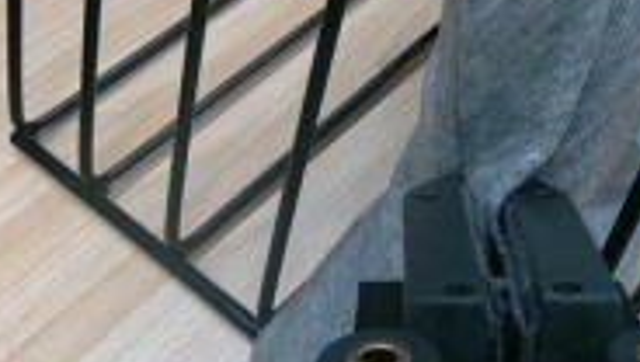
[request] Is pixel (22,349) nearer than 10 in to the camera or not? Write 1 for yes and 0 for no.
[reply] 1
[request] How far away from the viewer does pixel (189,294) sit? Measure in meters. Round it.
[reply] 0.19 m, roughly.
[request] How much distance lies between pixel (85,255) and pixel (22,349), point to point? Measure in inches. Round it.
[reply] roughly 1 in
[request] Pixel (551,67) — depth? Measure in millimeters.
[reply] Estimated at 127 mm.
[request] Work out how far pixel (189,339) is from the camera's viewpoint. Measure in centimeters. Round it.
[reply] The camera is 18 cm from pixel (189,339).
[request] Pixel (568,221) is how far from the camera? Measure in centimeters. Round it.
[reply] Its depth is about 10 cm.
